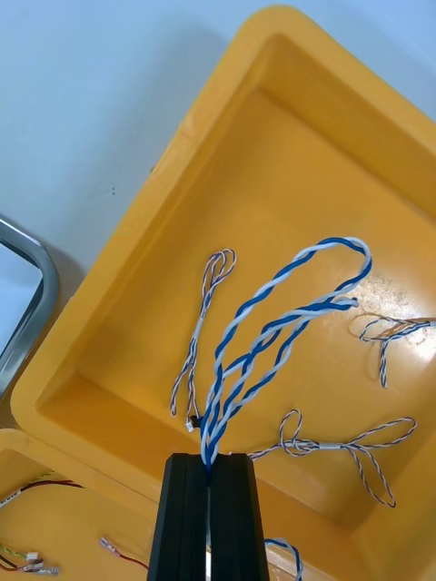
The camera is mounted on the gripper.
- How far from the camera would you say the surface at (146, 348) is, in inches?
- The depth of the surface at (146, 348) is 11.6 inches.
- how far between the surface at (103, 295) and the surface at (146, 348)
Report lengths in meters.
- The straight-line distance between the surface at (103, 295) and the surface at (146, 348) is 0.087 meters.
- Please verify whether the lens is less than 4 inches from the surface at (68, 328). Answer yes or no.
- No
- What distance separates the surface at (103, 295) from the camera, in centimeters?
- From where the picture was taken, the surface at (103, 295) is about 22.1 centimeters away.
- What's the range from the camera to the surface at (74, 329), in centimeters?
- The distance from the camera to the surface at (74, 329) is 22.4 centimeters.
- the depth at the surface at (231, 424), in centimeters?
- The surface at (231, 424) is at a depth of 30.9 centimeters.
